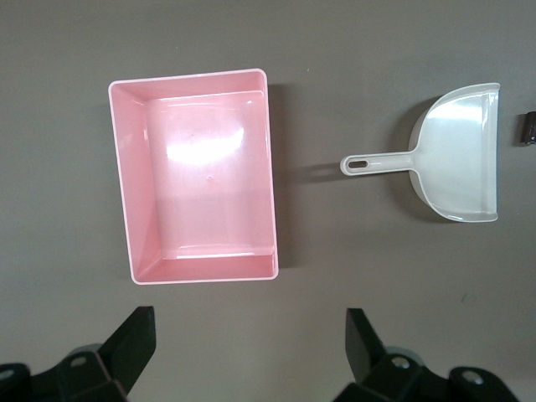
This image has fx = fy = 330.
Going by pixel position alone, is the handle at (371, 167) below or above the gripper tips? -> above
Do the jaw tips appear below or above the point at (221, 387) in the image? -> above
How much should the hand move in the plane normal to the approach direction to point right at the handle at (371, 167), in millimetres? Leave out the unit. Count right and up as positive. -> (+170, +91)
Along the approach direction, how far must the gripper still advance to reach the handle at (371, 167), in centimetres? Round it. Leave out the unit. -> 36
